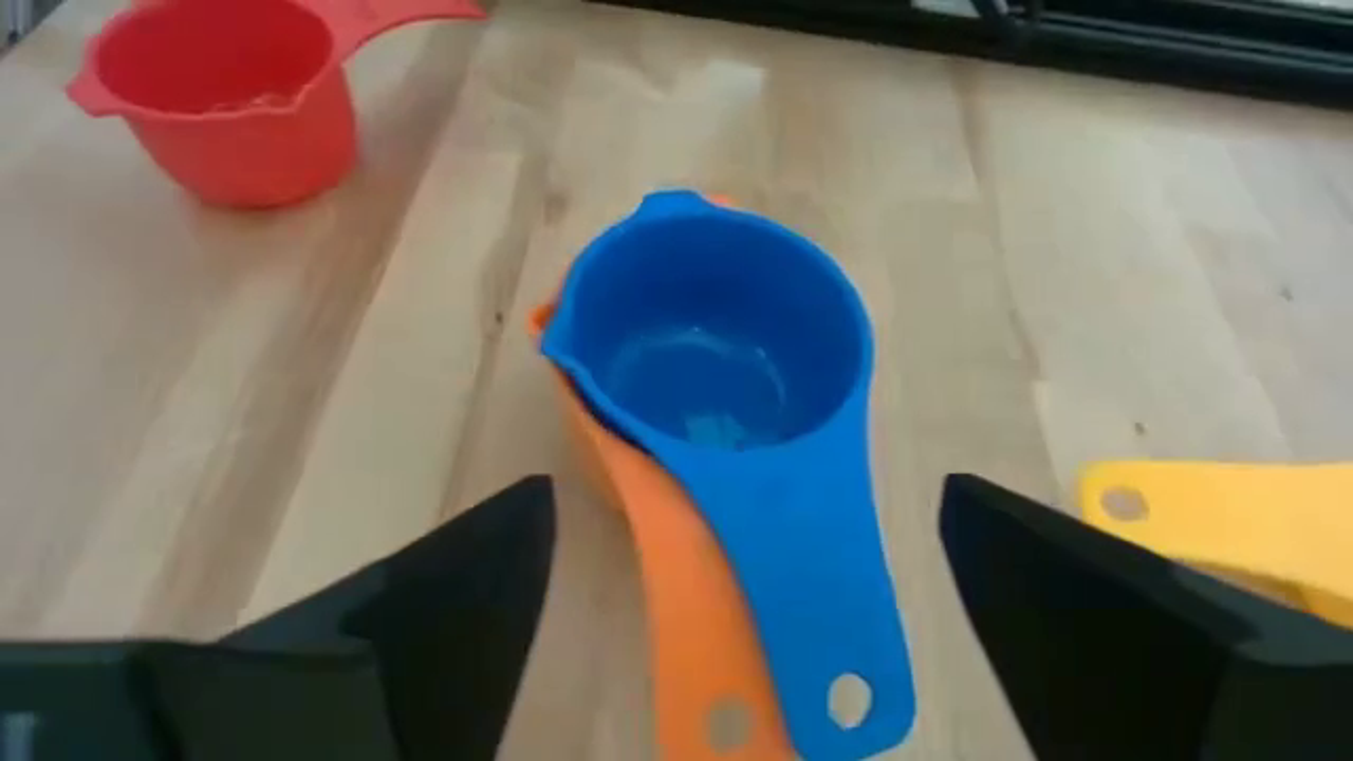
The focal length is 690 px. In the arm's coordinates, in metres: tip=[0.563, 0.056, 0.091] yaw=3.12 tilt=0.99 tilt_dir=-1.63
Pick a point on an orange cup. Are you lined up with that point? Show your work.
Orange cup: pixel (721, 726)
Going straight down, the gripper lands at: (716, 587)
Offset right in the picture ≈ 0.003 m
Offset up in the picture ≈ -0.025 m
Picture right, in the arm's axes = (cos(yaw), sin(yaw)) = (cos(3.12), sin(3.12)) = (-1.000, 0.022)
Picture up, in the arm's axes = (-sin(yaw), cos(yaw)) = (-0.022, -1.000)
Move = offset right · picture right + offset up · picture up = 0.003 · (-1.000, 0.022) + (-0.025) · (-0.022, -1.000) = (-0.002, 0.025) m
New position = tip + move = (0.563, 0.056) + (-0.002, 0.025) = (0.561, 0.081) m
Length of the move = √((-0.002)² + 0.025²) = 0.025 m
Lined up (within 0.02 m)? 0.025 ≥ 0.02, so no
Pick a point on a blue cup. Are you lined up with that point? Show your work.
Blue cup: pixel (707, 339)
Going straight down, the gripper lands at: (716, 587)
Offset right in the picture ≈ 0.003 m
Offset up in the picture ≈ 0.090 m
Picture right, in the arm's axes = (cos(yaw), sin(yaw)) = (cos(3.12), sin(3.12)) = (-1.000, 0.022)
Picture up, in the arm's axes = (-sin(yaw), cos(yaw)) = (-0.022, -1.000)
Move = offset right · picture right + offset up · picture up = 0.003 · (-1.000, 0.022) + 0.090 · (-0.022, -1.000) = (-0.005, -0.090) m
New position = tip + move = (0.563, 0.056) + (-0.005, -0.090) = (0.558, -0.034) m
Length of the move = √((-0.005)² + (-0.090)²) = 0.090 m
Lined up (within 0.02 m)? 0.090 ≥ 0.02, so no
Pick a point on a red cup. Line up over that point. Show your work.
Red cup: pixel (214, 70)
Going straight down, the gripper lands at: (716, 587)
Offset right in the picture ≈ -0.180 m
Offset up in the picture ≈ 0.189 m
Picture right, in the arm's axes = (cos(yaw), sin(yaw)) = (cos(3.12), sin(3.12)) = (-1.000, 0.022)
Picture up, in the arm's axes = (-sin(yaw), cos(yaw)) = (-0.022, -1.000)
Move = offset right · picture right + offset up · picture up = -0.180 · (-1.000, 0.022) + 0.189 · (-0.022, -1.000) = (0.176, -0.193) m
New position = tip + move = (0.563, 0.056) + (0.176, -0.193) = (0.739, -0.137) m
Length of the move = √(0.176² + (-0.193)²) = 0.261 m
Lined up before moving (within 0.02 m)? 0.261 ≥ 0.02, so no
